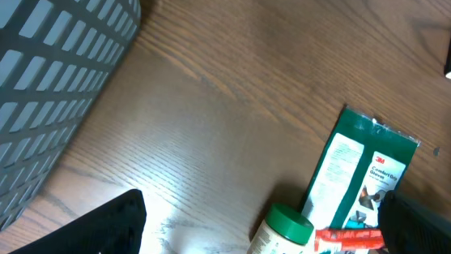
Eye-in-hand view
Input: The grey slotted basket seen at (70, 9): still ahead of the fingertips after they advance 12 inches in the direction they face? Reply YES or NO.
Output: NO
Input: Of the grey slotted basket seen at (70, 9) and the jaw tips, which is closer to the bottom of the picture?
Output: the jaw tips
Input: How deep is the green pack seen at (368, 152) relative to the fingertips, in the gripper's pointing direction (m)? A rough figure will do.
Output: around 0.27 metres
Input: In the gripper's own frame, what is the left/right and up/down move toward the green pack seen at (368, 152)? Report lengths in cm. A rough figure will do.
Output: right 17 centimetres / down 17 centimetres
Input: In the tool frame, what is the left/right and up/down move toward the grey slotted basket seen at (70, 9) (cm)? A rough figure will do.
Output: left 14 centimetres / up 6 centimetres
